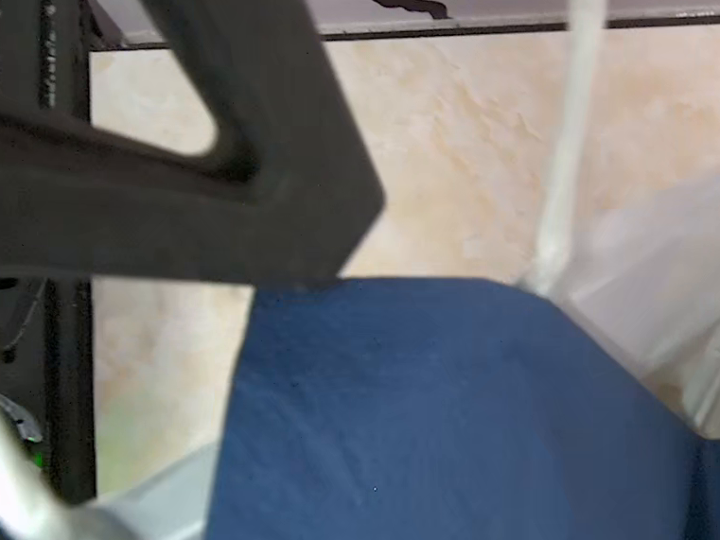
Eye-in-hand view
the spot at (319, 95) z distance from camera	7.7 cm
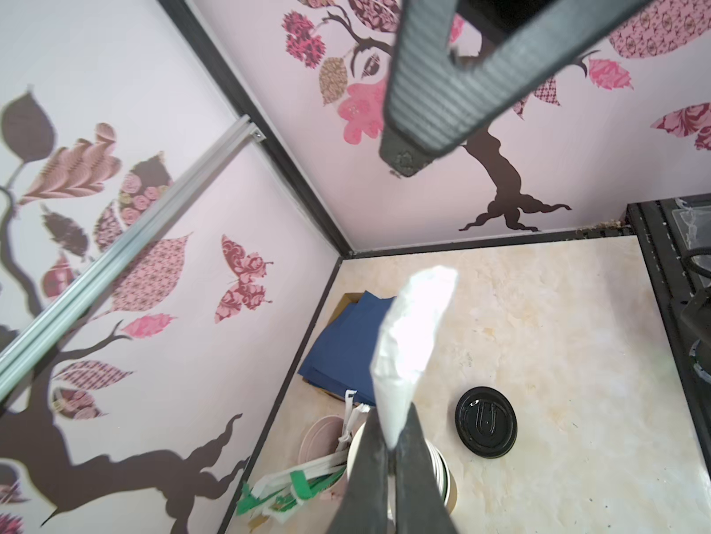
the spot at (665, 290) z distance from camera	44.6 cm
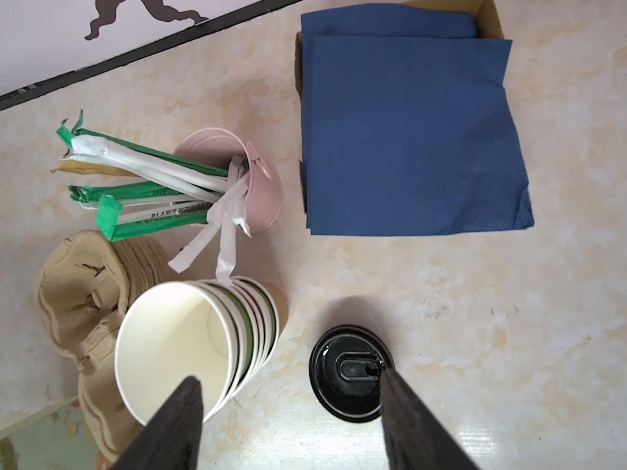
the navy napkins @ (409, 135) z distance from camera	31.8 cm
